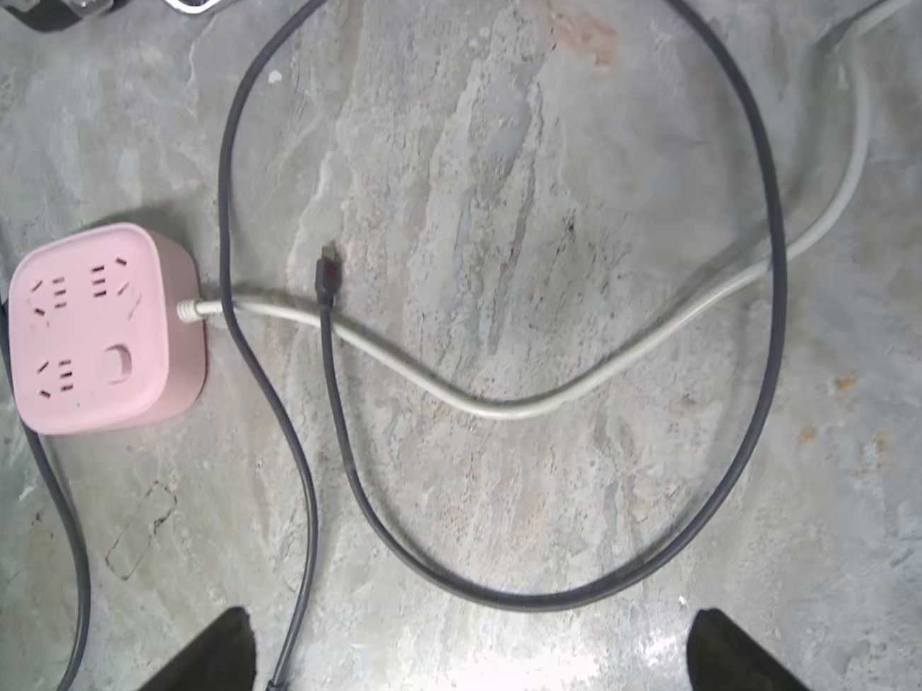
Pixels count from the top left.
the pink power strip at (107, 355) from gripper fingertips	24.5 centimeters.
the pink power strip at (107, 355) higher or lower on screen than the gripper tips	Higher.
